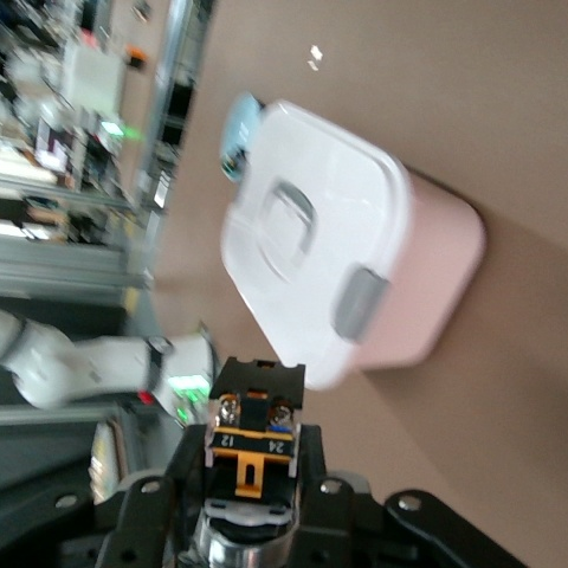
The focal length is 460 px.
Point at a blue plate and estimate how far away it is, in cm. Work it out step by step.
Pixel: (241, 123)
Edges: (225, 174), (251, 95)
Apparent size = √((251 − 225)² + (174 − 95)²) = 83 px
True size ≈ 17.8 cm
Depth = focal length × true size ÷ apparent size = 460 × 17.8 ÷ 83 = 98.7 cm
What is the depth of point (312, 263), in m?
0.454
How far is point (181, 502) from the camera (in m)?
0.122
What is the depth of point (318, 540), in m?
0.091
